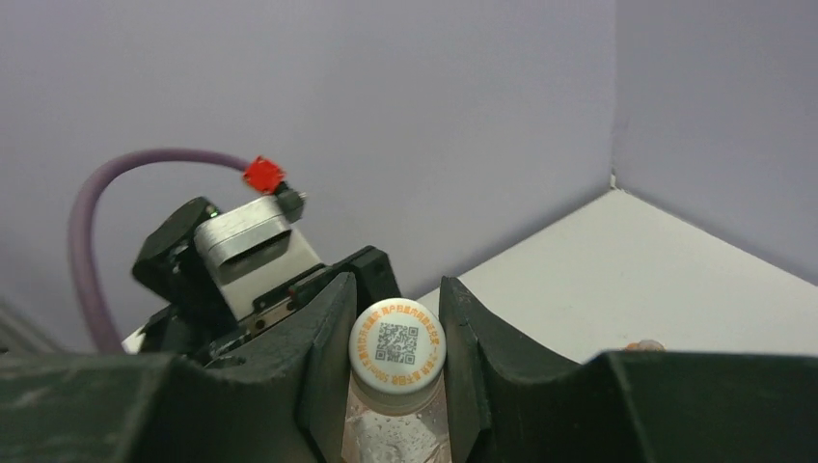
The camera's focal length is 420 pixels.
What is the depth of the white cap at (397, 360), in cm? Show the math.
Actual size ≈ 3.4 cm
Endpoints: (397, 298), (397, 414)
Size in the image = 414 - 298 = 116 px
Depth = focal length × actual size / size in the image = 420 × 3.4 / 116 = 12.3 cm
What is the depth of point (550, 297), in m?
0.75
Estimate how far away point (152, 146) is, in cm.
51.5
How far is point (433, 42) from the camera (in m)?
0.60
